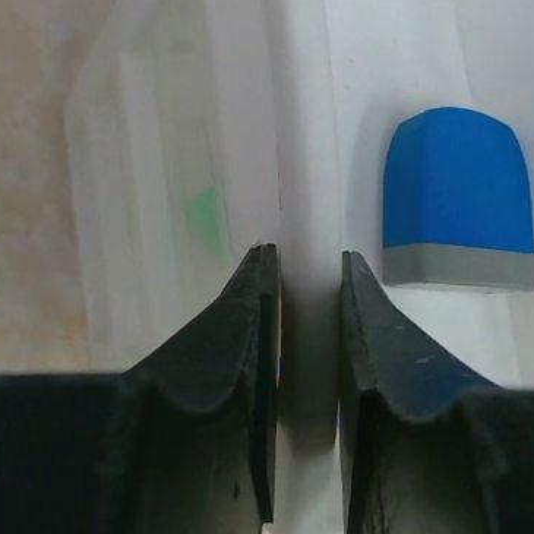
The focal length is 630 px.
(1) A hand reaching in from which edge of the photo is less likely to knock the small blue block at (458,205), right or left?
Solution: left
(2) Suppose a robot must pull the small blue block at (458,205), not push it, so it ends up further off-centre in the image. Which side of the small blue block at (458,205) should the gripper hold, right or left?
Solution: right
